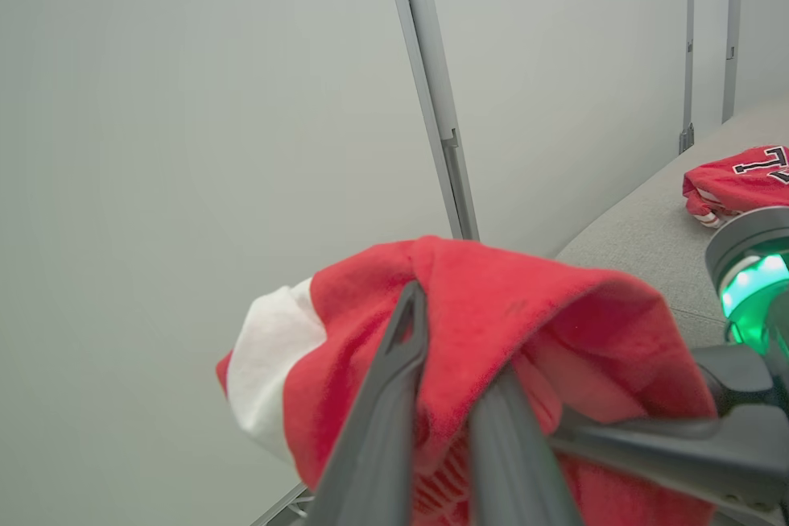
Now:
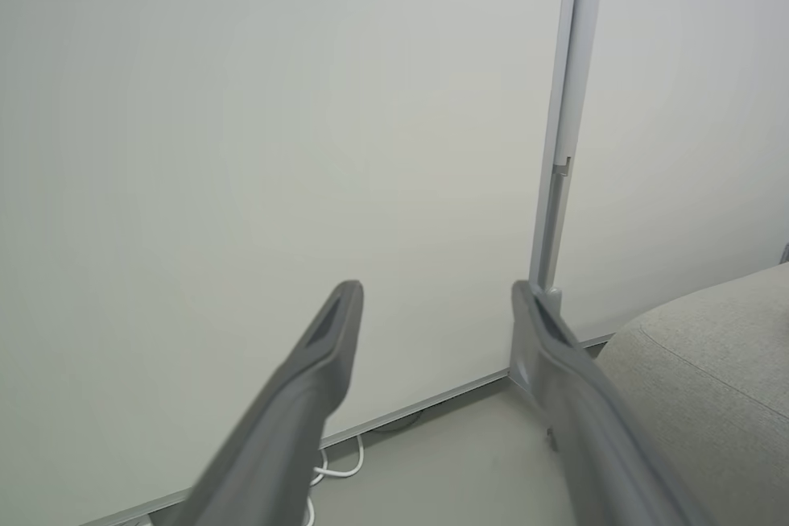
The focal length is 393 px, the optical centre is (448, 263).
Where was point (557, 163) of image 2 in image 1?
[444, 137]
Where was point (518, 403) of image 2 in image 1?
hidden
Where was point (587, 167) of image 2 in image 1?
[473, 131]
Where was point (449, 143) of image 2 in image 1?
[329, 156]
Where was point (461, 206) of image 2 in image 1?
[364, 210]
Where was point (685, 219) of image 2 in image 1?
[581, 145]
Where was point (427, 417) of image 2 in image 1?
hidden
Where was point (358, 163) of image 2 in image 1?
[244, 207]
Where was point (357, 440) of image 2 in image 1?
hidden
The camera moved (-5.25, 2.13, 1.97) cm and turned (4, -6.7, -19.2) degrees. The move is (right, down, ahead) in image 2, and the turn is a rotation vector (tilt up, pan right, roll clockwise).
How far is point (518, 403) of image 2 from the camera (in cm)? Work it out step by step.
Match in image 1: hidden, so can't triangulate
Depth ~ 83.4 cm
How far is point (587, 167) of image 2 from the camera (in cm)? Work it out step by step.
Match in image 1: (473, 131)
Lens distortion: small
Without the rotation = (473, 131) rotated by (-4, 6.7, 19.2) degrees = (556, 181)
Disparity in x = 556 - 587 = -31 px
Pixels from centre = 556 - 448 = 108 px
Depth = (focal length * move right - pixels from centre * move ahead) / disparity = (393 * (-5.25) - 108 * 1.97) / (-31) = (-2063.25 - 212.76) / (-31) = -2276.01 / (-31) = 73.4 cm
